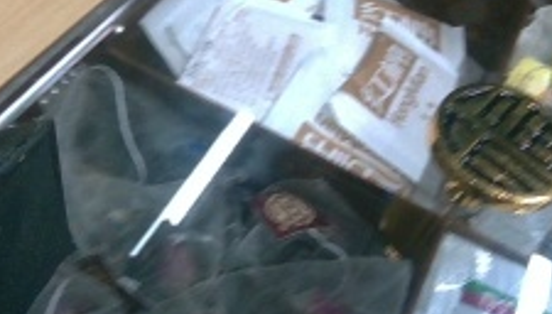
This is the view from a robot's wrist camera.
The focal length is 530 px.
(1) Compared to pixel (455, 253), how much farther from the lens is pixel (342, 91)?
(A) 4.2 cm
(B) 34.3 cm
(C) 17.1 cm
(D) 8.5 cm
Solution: (A) 4.2 cm
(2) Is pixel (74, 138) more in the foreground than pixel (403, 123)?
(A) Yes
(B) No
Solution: (A) Yes
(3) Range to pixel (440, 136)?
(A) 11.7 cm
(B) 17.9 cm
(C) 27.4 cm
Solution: (A) 11.7 cm
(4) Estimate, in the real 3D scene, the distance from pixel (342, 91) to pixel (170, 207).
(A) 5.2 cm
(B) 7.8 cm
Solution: (B) 7.8 cm
